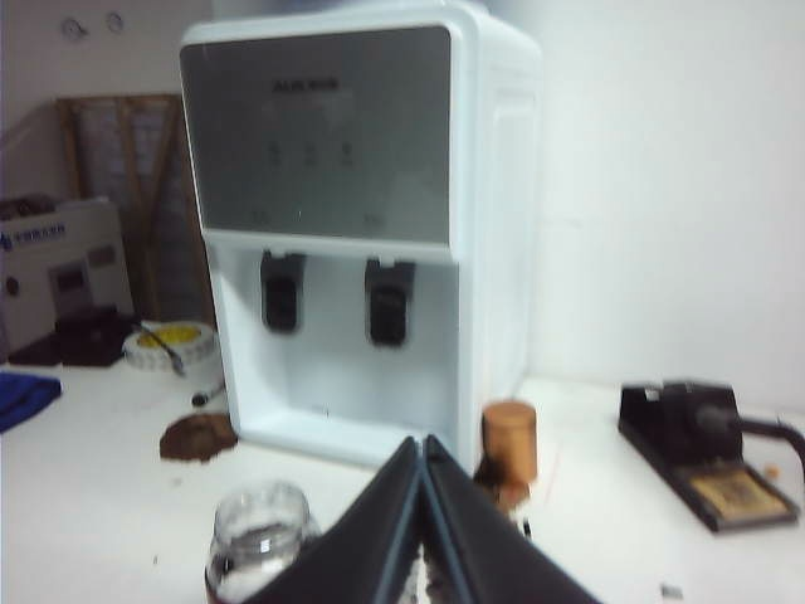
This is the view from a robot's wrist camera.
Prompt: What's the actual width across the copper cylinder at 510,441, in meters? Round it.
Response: Approx. 0.04 meters.

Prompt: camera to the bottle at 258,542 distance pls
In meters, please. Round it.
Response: Approx. 0.28 meters.

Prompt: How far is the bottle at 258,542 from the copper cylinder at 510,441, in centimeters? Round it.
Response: Approx. 27 centimeters.

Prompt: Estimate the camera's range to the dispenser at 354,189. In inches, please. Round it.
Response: Approx. 17 inches.

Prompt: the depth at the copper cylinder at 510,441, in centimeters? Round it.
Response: Approx. 49 centimeters.

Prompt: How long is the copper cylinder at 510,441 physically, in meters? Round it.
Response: Approx. 0.07 meters.

